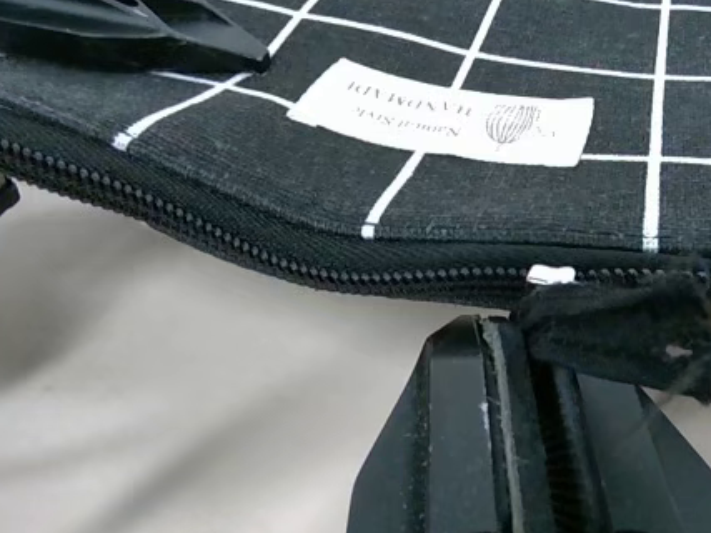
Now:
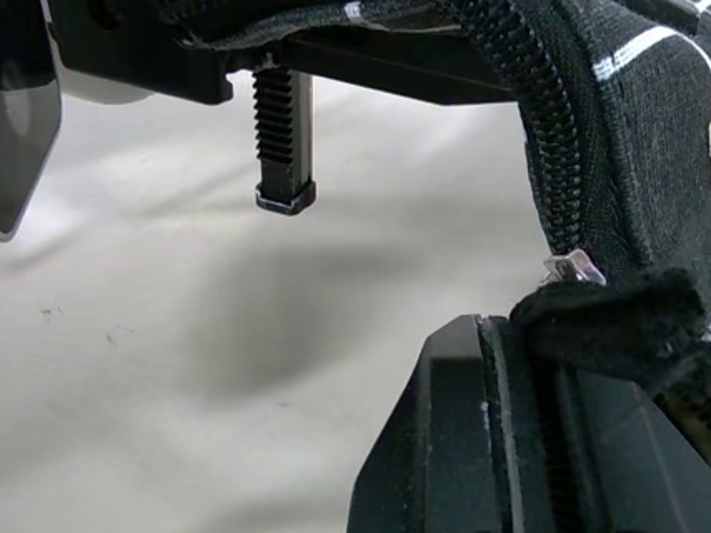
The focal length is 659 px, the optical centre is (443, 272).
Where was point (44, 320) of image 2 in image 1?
out of view
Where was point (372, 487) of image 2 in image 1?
on the gripper
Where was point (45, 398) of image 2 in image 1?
out of view
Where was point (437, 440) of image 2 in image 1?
on the gripper
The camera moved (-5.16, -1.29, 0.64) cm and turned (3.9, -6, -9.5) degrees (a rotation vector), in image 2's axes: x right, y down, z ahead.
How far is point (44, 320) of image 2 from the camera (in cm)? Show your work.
In image 1: out of view, so can't triangulate
Depth by eye ≈ 20.2 cm
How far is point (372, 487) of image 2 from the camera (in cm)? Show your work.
In image 1: it moves with the camera, so can't triangulate
Depth by eye ≈ 6.3 cm
